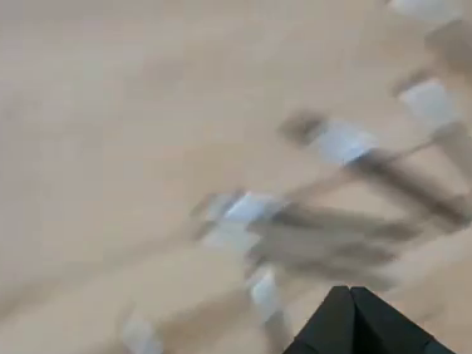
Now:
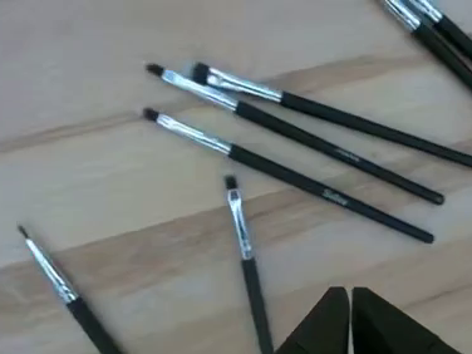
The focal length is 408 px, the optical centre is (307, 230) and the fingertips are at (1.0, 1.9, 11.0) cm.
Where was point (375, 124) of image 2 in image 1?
[340, 218]
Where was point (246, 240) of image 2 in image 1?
[269, 306]
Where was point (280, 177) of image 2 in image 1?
[284, 260]
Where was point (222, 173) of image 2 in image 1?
[242, 268]
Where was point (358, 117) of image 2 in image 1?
[328, 215]
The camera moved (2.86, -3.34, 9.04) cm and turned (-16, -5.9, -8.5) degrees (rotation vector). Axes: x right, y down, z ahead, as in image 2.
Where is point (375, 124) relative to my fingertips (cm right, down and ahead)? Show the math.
Same point in image 1: (340, 218)
Lens distortion: small
With the camera's turn undone = (340, 218) rotated by (16, 5.9, 8.5) degrees = (396, 108)
Parallax in x = 396 − 375 = 21 px
Pixels from centre = 396 − 307 = 89 px
Depth = (focal length × move right − pixels from centre × move ahead) / parallax = (408 × 2.86 − 89 × 9.04) / 21 = (1166.88 − 804.56) / 21 = 362.32 / 21 = 17.3 cm
Right of the camera = (x − centre x) × depth / focal length = (375 − 307) × 17.3 / 408 = 2.9 cm
Down from the camera = (y − centre y) × depth / focal length = (124 − 230) × 17.3 / 408 = -4.5 cm
Offset = (right, down, depth) − fingertips = (2.9, -4.5, 17.3) − (1.0, 1.9, 11.0) = (1.9, -6.4, 6.3) cm
Is that point where the fingertips would close? no
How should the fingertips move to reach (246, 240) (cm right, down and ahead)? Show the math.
Same point in image 1: (269, 306)
Lens distortion: small
With the camera's turn undone = (269, 306) rotated by (16, 5.9, 8.5) degrees = (309, 188)
Parallax in x = 309 − 246 = 63 px
Pixels from centre = 309 − 307 = 2 px
Depth = (focal length × move right − pixels from centre × move ahead) / parallax = (408 × 2.86 − 2 × 9.04) / 63 = (1166.88 − 18.08) / 63 = 1148.8 / 63 = 18.2 cm
Right of the camera = (x − centre x) × depth / focal length = (246 − 307) × 18.2 / 408 = -2.7 cm
Down from the camera = (y − centre y) × depth / focal length = (240 − 230) × 18.2 / 408 = 0.4 cm
Offset = (right, down, depth) − fingertips = (-2.7, 0.4, 18.2) − (1.0, 1.9, 11.0) = (-3.7, -1.5, 7.2) cm
Is that point where the fingertips would close? no
